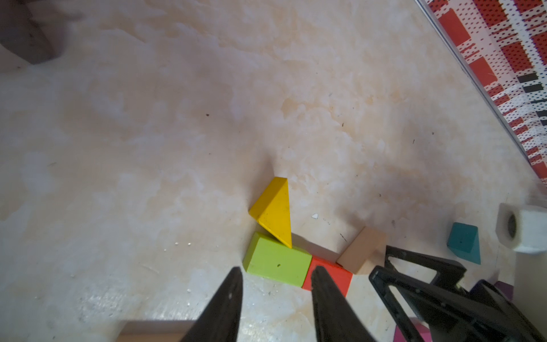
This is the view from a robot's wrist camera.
What forward distance along the tool axis separates the fingertips from the plain wood block at x=363, y=254? 8.1cm forward.
Give me the side offset to the plain wood block at x=363, y=254, measured from the fingertips. Something like 9.2cm to the right.
